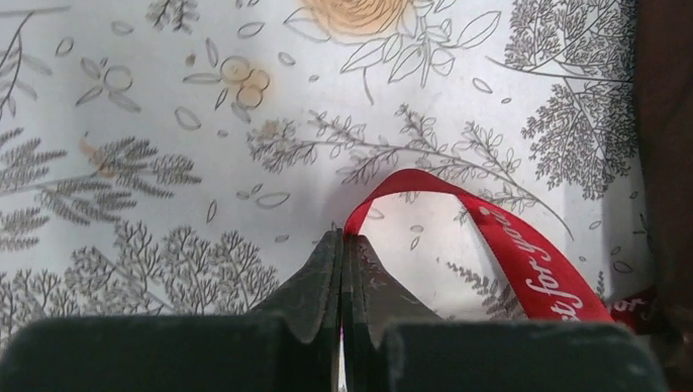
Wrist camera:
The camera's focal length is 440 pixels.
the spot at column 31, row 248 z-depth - 14.0cm
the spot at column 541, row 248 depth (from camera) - 16.4cm
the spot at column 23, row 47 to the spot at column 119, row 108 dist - 3.2cm
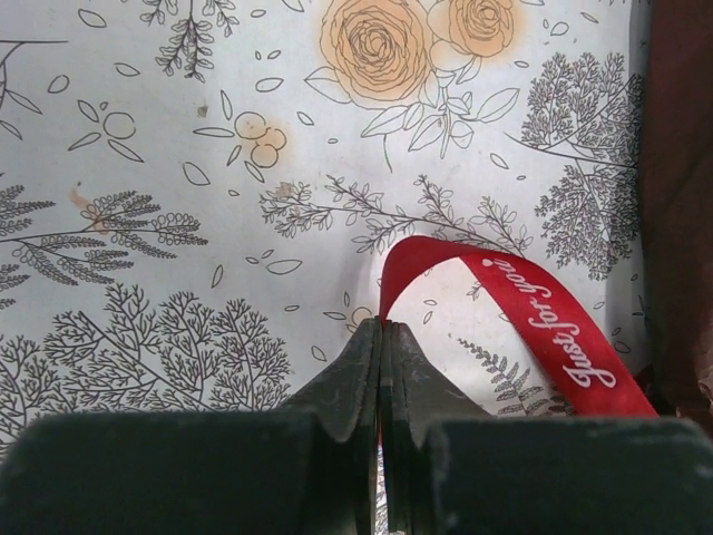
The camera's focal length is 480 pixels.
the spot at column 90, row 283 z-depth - 14.5cm
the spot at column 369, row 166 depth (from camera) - 16.3cm
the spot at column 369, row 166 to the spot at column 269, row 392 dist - 8.3cm
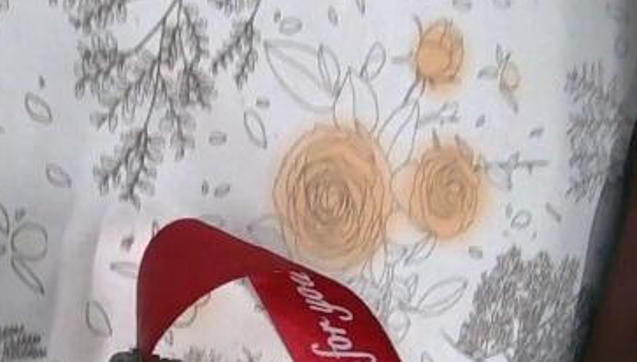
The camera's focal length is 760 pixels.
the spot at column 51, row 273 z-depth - 16.0cm
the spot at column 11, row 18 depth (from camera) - 15.8cm
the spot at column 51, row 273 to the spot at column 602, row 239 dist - 19.3cm
